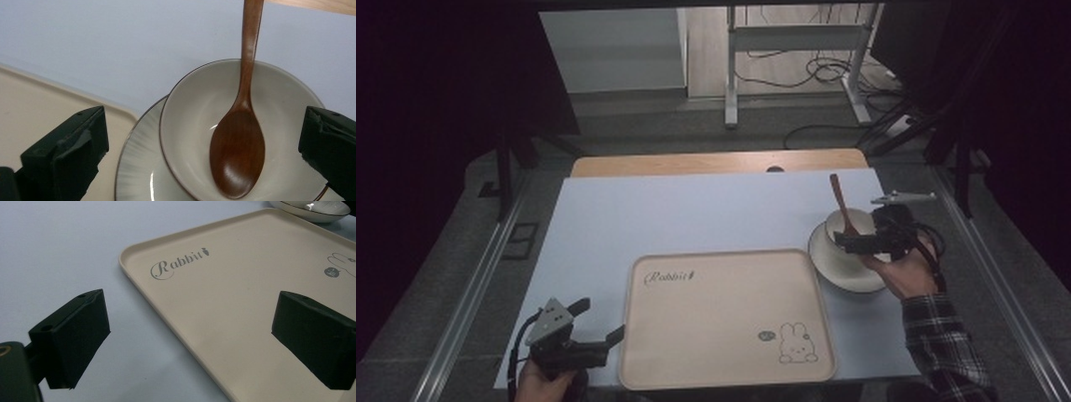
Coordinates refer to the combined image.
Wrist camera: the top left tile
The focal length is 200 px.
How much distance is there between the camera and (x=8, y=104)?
0.836 ft

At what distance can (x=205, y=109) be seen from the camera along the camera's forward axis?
0.594ft

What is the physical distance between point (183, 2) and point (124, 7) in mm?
97

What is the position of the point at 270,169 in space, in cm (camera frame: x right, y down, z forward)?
(7.5, 5.6, 16.1)

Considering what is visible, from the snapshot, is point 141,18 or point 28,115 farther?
point 141,18

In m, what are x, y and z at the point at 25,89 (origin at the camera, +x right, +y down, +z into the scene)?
(-0.194, -0.014, 0.263)

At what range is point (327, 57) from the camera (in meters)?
0.242

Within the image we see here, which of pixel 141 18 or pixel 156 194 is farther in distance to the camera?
pixel 141 18

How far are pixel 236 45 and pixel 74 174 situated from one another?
25.2cm

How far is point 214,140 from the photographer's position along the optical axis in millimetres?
164

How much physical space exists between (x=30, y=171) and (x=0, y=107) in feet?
0.865

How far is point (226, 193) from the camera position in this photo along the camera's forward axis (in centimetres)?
15.6

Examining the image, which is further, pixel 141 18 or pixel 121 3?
pixel 121 3

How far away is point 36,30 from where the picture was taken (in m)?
0.328

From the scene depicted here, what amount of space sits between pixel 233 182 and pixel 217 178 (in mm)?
12

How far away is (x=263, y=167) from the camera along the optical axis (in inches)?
6.44

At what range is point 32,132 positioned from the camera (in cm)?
23.1
